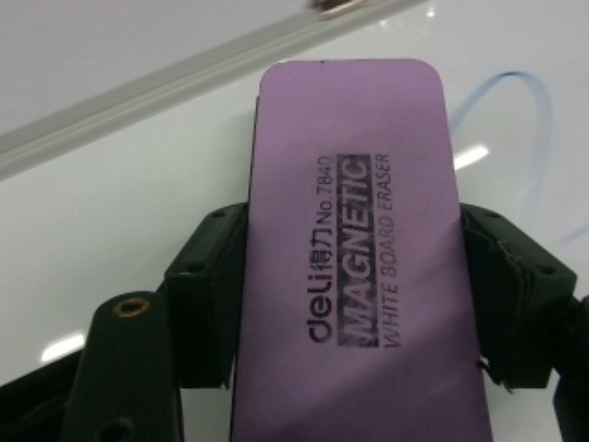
Operator: I need to know which of the spot at x=41, y=216 and the purple eraser at x=356, y=267 is farther from the camera. Return JSON.
Robot: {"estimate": "spot at x=41, y=216"}
Operator: What distance separates the spot at x=567, y=131 from the camera, in inches? Return JSON.
Robot: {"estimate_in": 5.1}
Operator: i need the depth for the spot at x=184, y=48
Give it in inches. Return JSON.
Robot: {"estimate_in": 6.6}
Operator: depth of the spot at x=532, y=45
Give it in inches. Return JSON.
Robot: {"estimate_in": 5.7}
Operator: how far away is the spot at x=532, y=45 from the purple eraser at x=356, y=267
Give it in inches. Return JSON.
Robot: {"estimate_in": 4.9}
Operator: If I'm looking through this camera, how far away is the spot at x=311, y=334, in inches? Return JSON.
Robot: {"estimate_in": 3.1}
